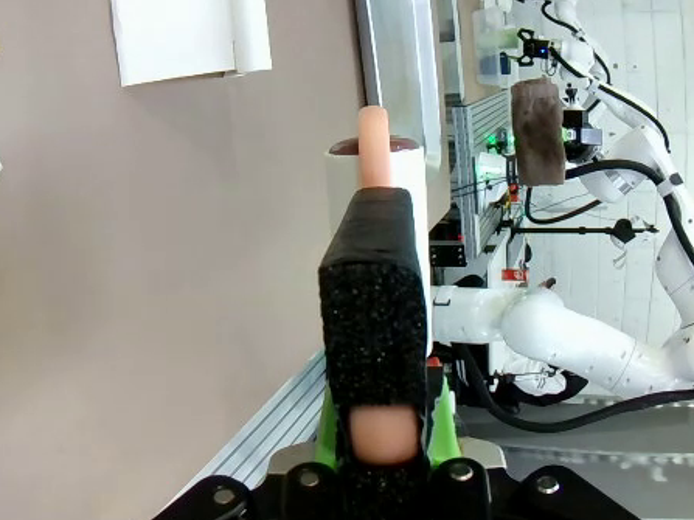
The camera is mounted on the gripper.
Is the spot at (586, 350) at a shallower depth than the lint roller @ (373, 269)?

no

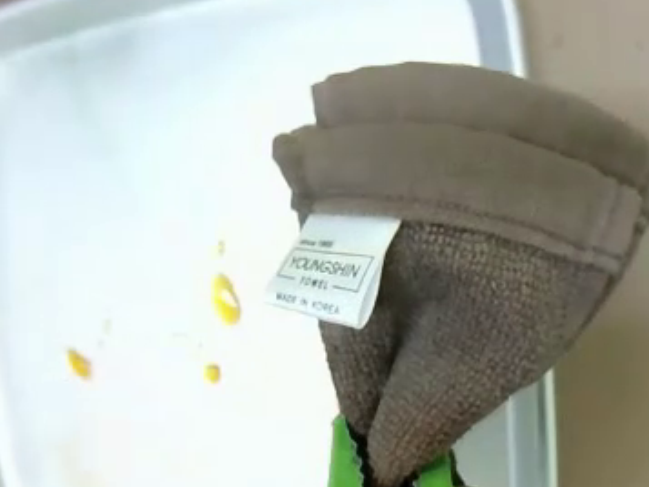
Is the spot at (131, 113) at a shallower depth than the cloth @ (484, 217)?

no

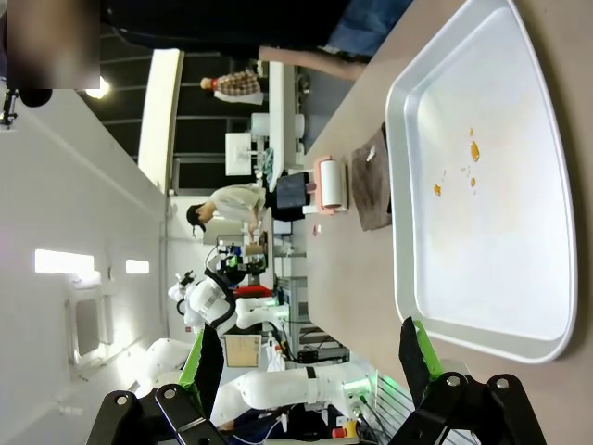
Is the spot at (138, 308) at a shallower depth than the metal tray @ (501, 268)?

no

